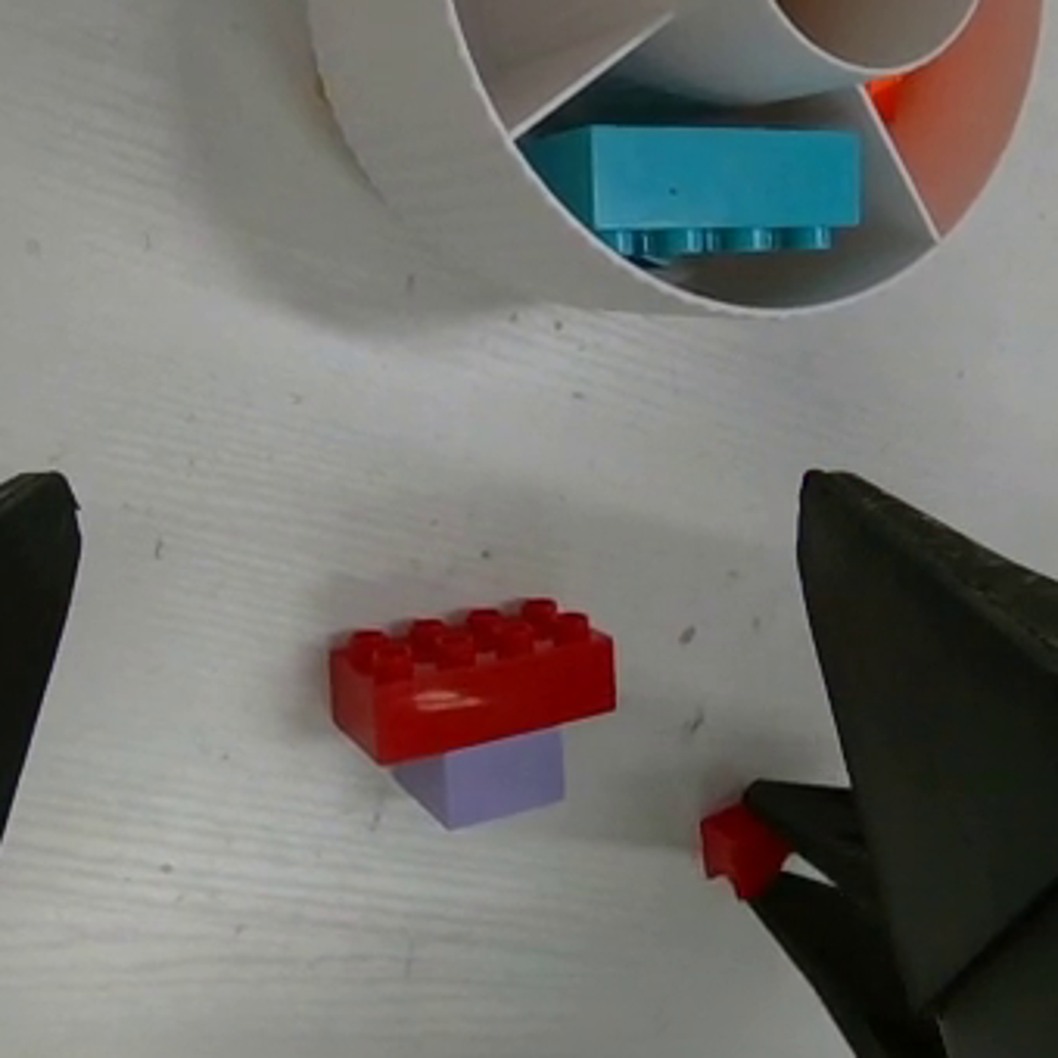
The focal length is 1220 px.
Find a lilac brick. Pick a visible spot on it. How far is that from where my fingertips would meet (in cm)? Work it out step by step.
Where the fingertips would meet: pixel (427, 498), depth: about 14.9 cm
Lilac brick: pixel (511, 776), depth: about 29.0 cm
Forward = object depth - fingertip depth = 29.0 - 14.9 = 14.1 cm
Right of the fingertips: about 1.4 cm
Down from the fingertips: about 8.2 cm
Total distance = sqrt(forward^2 + right^2 + down^2) = sqrt(14.1^2 + 1.4^2 + 8.2^2) = 16.4 cm
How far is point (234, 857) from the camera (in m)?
0.293
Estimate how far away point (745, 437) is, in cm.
35.4
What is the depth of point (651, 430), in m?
0.339
